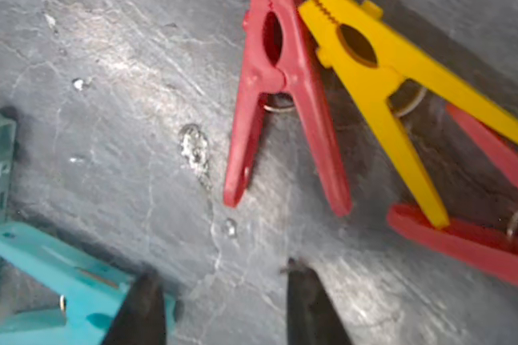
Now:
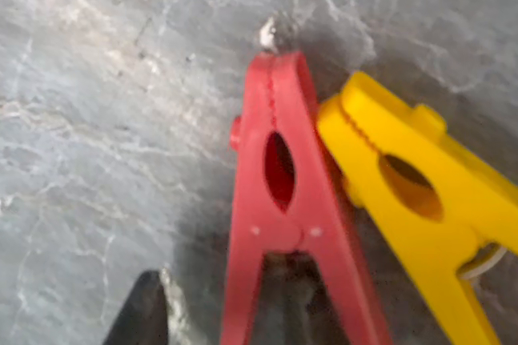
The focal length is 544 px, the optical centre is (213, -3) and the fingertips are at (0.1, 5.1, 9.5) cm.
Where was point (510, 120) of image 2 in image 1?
[430, 14]
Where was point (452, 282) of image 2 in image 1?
[386, 112]
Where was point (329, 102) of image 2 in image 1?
out of view
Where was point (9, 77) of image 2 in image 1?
out of view
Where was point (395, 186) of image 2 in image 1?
[346, 45]
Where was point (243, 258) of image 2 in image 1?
[246, 99]
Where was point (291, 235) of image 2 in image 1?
[278, 81]
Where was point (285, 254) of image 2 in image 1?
[276, 101]
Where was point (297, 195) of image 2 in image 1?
[283, 54]
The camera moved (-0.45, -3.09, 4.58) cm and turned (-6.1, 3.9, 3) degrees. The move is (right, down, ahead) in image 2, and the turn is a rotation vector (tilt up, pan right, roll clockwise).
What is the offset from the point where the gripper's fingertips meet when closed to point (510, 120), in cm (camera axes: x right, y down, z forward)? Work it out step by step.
Same point in image 1: (430, 14)
Lens distortion: small
With the camera's turn undone = (430, 14) rotated by (6.1, -3.9, -3) degrees = (388, -54)
Disparity in y = -54 − 120 = -174 px
Pixels from centre = -54 − (-3) = -51 px
Depth = (focal length × move down − pixels from centre × move ahead) ÷ disparity = (544 × (-3.09) − (-51) × 4.58) ÷ (-174) = (-1680.96 − (-233.58)) ÷ (-174) = -1447.38 ÷ (-174) = 8.3 cm
Right of the camera = (x − centre x) × depth ÷ focal length = (510 − 213) × 8.3 ÷ 544 = 4.5 cm
Down from the camera = (y − centre y) × depth ÷ focal length = (120 − (-3)) × 8.3 ÷ 544 = 1.9 cm
From the fingertips = (right, down, depth) − fingertips = (4.5, 1.9, 8.3) − (0.1, 5.1, 9.5) = (4.4, -3.2, -1.2) cm
Between the fingers? no
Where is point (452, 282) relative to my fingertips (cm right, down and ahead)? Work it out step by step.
Same point in image 1: (386, 112)
Lens distortion: small
With the camera's turn undone = (386, 112) rotated by (6.1, -3.9, -3) degrees = (348, 43)
Disparity in y = 43 − 282 = -239 px
Pixels from centre = 43 − (-3) = 46 px
Depth = (focal length × move down − pixels from centre × move ahead) ÷ disparity = (544 × (-3.09) − 46 × 4.58) ÷ (-239) = (-1680.96 − 210.68) ÷ (-239) = -1891.64 ÷ (-239) = 7.9 cm
Right of the camera ≈ 3.5 cm
Down from the camera ≈ 3.9 cm
From the fingertips = (right, down, depth) − fingertips = (3.5, 3.9, 7.9) − (0.1, 5.1, 9.5) = (3.4, -1.2, -1.6) cm
Between the fingers? maybe
